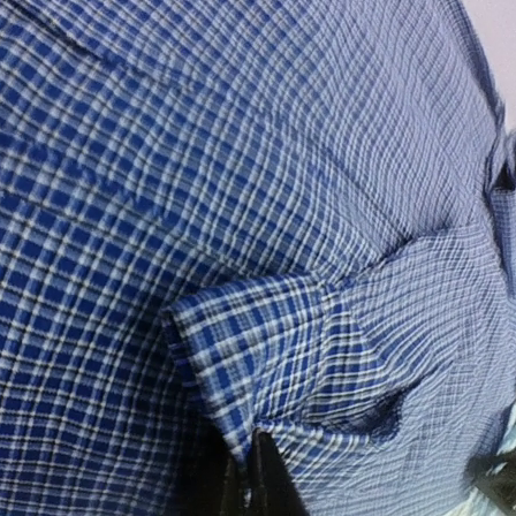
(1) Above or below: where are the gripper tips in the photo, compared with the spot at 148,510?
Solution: above
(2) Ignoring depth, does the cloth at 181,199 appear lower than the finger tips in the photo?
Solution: no
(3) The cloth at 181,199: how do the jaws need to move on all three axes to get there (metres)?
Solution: 0.018 left, 0.053 up, 0.045 forward
